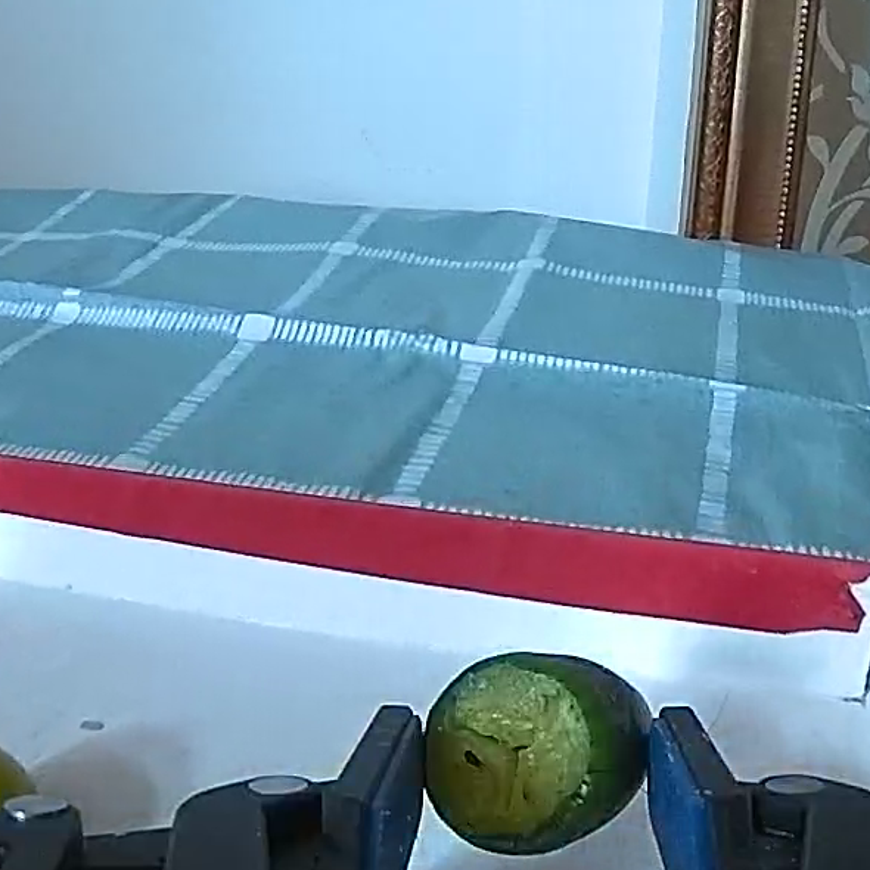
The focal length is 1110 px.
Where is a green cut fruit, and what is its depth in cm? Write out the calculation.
Position in the image: (540, 742)
Endpoints: (530, 853), (542, 655)
Span in the image = sqrt((542 - 530)**2 + (853 - 655)**2) = 198 px
True span ~ 2.4 cm
Distance from the camera = focal length * true span / span in the image = 1110 * 2.4 / 198 = 13.5 cm
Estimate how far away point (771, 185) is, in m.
0.74
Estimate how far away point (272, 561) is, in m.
0.25
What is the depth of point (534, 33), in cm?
76.6
